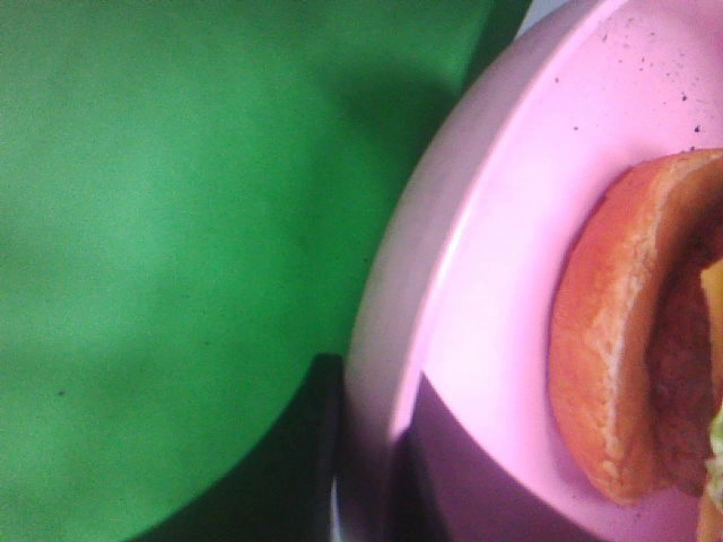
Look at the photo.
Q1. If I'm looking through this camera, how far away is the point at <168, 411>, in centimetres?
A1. The point at <168, 411> sits about 18 cm away.

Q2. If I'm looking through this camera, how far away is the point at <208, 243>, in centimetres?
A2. The point at <208, 243> sits about 18 cm away.

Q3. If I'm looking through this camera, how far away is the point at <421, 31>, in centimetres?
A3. The point at <421, 31> sits about 22 cm away.

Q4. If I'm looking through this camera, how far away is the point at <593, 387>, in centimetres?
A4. The point at <593, 387> sits about 14 cm away.

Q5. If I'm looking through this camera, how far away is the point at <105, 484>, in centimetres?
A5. The point at <105, 484> sits about 18 cm away.

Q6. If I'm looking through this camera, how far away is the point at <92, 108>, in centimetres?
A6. The point at <92, 108> sits about 15 cm away.

